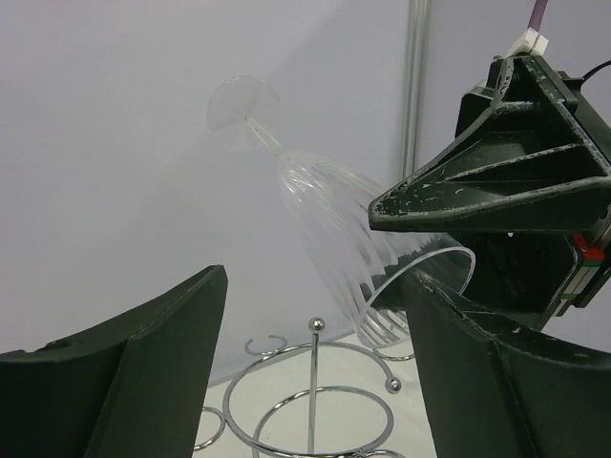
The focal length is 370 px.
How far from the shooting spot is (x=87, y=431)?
0.213ft

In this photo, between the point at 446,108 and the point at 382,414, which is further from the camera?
the point at 446,108

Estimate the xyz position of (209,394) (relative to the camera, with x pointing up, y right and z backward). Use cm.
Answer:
(-30.0, -18.3, -67.3)

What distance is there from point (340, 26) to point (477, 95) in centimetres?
56.2

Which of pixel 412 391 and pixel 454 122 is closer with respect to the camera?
pixel 412 391

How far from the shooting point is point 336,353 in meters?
0.809

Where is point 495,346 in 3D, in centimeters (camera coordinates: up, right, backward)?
(-2.3, 3.7, -7.4)

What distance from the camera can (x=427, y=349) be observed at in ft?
0.385

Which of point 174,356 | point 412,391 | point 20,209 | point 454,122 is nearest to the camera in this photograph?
point 174,356

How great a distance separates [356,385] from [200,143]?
1.709ft

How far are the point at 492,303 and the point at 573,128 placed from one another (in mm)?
83

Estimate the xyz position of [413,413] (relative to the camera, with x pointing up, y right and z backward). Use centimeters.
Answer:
(-31.4, 17.7, -63.2)

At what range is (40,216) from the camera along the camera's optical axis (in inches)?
20.21

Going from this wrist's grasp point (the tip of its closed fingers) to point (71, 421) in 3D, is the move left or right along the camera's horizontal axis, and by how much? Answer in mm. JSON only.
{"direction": "left", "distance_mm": 40}

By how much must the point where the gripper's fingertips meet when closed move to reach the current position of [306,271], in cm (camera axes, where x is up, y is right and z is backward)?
(-7.1, -0.8, -65.5)

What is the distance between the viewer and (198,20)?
56.5 centimetres

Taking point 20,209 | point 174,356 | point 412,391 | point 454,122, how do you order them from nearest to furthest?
point 174,356
point 20,209
point 412,391
point 454,122

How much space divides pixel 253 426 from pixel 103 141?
0.496m

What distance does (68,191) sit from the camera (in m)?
0.526

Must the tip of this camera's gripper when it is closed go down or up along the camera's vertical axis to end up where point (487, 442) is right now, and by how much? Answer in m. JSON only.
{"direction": "down", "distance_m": 0.026}

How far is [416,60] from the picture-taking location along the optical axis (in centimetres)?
80.5

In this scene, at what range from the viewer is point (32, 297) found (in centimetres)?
52.7

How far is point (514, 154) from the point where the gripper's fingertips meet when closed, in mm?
100

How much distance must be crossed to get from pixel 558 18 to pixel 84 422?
2.494 feet

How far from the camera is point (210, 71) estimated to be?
596 millimetres

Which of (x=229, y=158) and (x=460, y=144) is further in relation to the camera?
(x=229, y=158)

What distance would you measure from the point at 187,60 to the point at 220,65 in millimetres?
52
